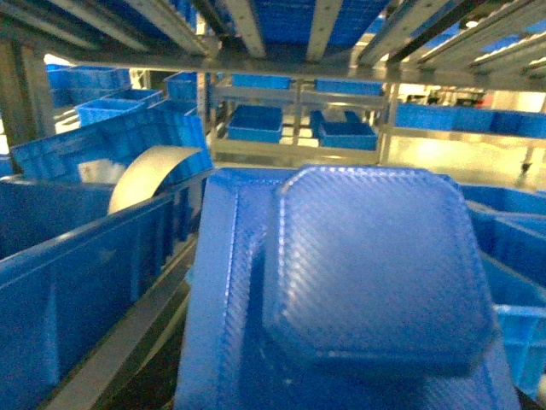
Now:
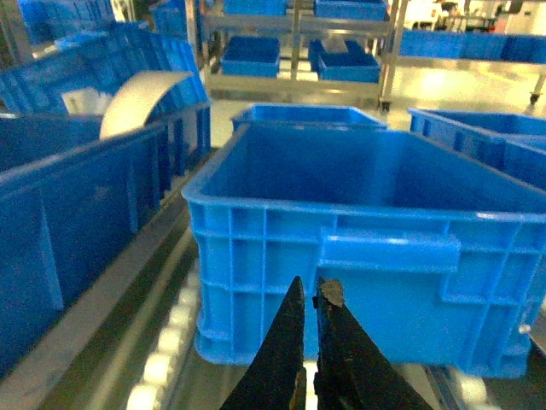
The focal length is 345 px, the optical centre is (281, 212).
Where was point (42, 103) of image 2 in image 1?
[59, 172]
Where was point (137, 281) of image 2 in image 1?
[134, 354]
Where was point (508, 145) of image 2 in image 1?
[498, 222]
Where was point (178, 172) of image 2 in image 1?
[181, 236]
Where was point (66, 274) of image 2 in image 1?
[65, 347]
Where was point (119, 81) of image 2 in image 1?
[133, 154]
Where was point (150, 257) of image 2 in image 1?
[148, 328]
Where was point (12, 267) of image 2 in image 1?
[15, 344]
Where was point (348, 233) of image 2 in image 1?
hidden
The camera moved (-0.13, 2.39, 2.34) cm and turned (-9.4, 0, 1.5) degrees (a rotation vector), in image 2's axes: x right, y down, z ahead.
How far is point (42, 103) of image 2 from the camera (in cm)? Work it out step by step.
Match in image 1: (59, 172)
Lens distortion: small
Corrected for the turn = (59, 172) rotated by (9.4, 0, -1.5) degrees = (50, 119)
Shift in y = 119 - 103 = 16 px
Pixels from centre = 119 - 212 = -93 px
Depth = (focal length × move down - pixels from centre × move ahead) / shift = (345 × 2.39 - (-93) × 2.34) / 16 = (824.55 - (-217.62)) / 16 = 1042.17 / 16 = 65.1 cm
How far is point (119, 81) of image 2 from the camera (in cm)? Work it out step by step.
Match in image 1: (133, 154)
Lens distortion: small
Corrected for the turn = (133, 154) rotated by (9.4, 0, -1.5) degrees = (125, 98)
Shift in y = 98 - 81 = 17 px
Pixels from centre = 98 - 212 = -114 px
Depth = (focal length × move down - pixels from centre × move ahead) / shift = (345 × 2.39 - (-114) × 2.34) / 17 = (824.55 - (-266.76)) / 17 = 1091.31 / 17 = 64.2 cm
